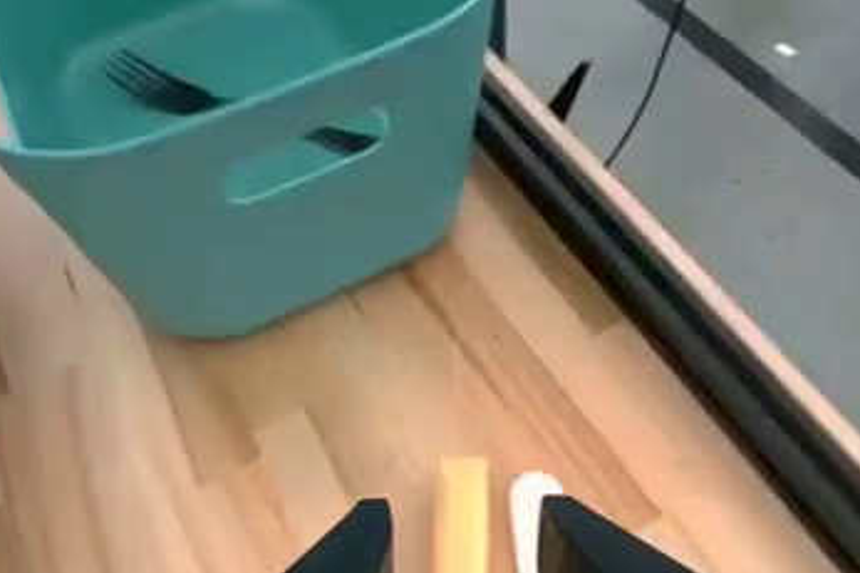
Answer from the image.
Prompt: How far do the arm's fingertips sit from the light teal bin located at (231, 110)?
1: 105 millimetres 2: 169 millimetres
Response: 2

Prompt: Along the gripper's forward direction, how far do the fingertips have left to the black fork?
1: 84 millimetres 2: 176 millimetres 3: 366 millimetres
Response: 3

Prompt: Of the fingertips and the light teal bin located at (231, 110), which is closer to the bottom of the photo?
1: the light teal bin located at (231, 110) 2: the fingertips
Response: 2

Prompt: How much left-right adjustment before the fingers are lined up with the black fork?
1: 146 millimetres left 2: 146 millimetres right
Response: 1

